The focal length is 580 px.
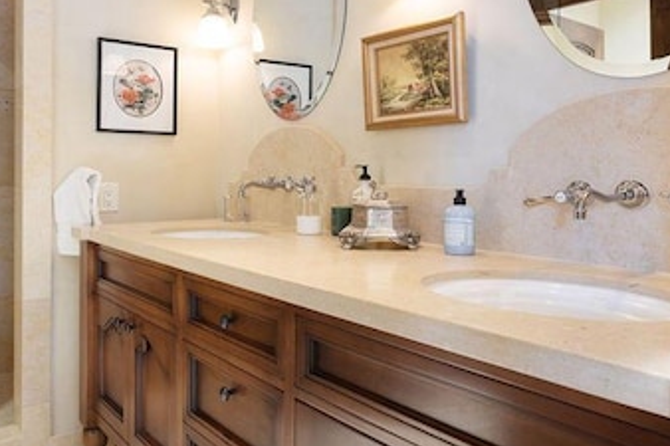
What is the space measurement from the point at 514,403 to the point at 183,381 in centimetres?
91

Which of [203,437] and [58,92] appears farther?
[58,92]

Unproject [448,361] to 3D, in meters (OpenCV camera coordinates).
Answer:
(0.15, 0.18, 0.77)

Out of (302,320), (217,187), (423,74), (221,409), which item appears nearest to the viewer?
(302,320)

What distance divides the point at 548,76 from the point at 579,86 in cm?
8

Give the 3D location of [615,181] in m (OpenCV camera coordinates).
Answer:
(0.56, -0.08, 1.15)

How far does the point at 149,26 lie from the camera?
223 cm

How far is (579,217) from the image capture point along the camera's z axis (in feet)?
3.87

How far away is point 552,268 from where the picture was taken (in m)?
1.18

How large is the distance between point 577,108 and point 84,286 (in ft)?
5.28

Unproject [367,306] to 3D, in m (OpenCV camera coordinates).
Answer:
(0.05, 0.12, 0.85)

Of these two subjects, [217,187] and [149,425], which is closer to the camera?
[149,425]

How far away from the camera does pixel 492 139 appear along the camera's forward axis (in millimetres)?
1389

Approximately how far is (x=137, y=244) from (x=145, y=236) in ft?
0.42

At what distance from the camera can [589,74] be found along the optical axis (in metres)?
1.19

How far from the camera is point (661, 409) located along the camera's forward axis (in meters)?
0.55

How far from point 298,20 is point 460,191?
3.28 ft

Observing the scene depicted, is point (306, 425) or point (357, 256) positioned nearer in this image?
point (306, 425)

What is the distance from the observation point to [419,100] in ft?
5.00

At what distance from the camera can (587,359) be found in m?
0.60

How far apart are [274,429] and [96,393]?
109 centimetres

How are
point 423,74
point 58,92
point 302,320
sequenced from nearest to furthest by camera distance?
point 302,320
point 423,74
point 58,92

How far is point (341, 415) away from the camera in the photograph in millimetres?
930
